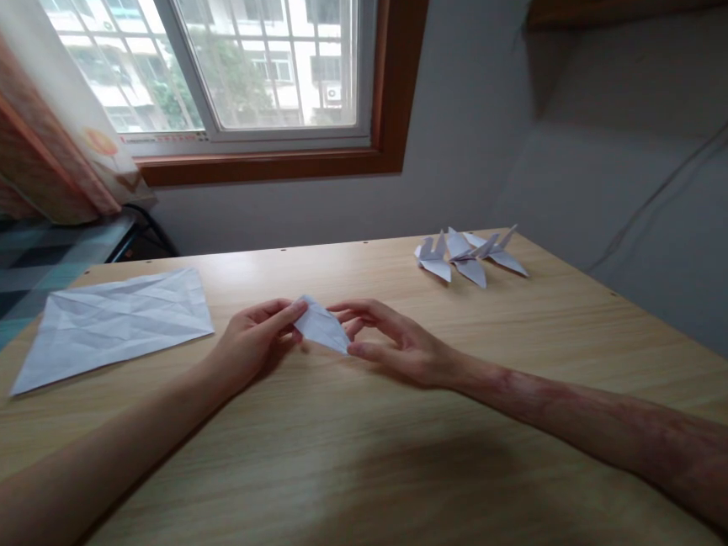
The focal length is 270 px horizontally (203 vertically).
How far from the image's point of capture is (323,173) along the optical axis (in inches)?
40.41

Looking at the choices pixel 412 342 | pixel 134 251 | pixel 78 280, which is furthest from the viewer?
pixel 134 251

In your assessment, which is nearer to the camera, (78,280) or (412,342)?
(412,342)

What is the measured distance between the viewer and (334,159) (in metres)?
0.994

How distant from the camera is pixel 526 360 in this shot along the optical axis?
0.345 metres

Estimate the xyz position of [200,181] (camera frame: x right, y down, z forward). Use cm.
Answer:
(-60.1, -44.5, 93.7)

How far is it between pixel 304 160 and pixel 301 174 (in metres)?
0.064

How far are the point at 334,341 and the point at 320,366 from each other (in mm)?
81

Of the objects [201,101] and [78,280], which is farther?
[201,101]

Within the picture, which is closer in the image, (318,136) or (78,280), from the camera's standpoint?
(78,280)

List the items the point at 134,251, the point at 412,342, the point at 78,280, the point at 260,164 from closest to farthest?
1. the point at 412,342
2. the point at 78,280
3. the point at 134,251
4. the point at 260,164

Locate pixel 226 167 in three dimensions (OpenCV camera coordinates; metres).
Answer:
(-0.499, -0.508, 0.925)

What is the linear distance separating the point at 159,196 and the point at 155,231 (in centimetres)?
17.9

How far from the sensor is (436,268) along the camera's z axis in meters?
0.475

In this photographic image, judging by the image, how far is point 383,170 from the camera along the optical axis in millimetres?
1040

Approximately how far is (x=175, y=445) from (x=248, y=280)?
0.968 feet

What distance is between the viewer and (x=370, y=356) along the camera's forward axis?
0.266m

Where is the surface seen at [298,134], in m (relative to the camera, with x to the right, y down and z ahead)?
(-0.241, -0.679, 0.947)

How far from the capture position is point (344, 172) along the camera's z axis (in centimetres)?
102.9

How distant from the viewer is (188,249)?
3.575 ft

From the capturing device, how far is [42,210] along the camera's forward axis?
0.669 meters

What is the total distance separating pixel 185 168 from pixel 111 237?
0.383 m

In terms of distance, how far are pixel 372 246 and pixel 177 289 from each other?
377 millimetres
